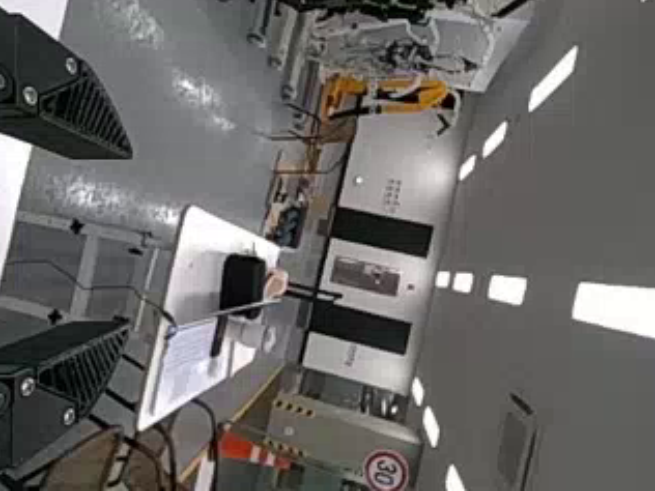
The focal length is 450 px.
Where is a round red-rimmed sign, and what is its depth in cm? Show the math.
Position in the image: (384, 467)
Edge pixels: (365, 470), (407, 470)
Span in pixels = 407 - 365 = 42 px
Actual span ~ 41.3 cm
Depth = focal length * actual span / span in pixels = 450 * 41.3 / 42 = 442.5 cm
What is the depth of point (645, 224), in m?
2.699
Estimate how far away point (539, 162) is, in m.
4.902
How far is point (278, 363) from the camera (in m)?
8.005
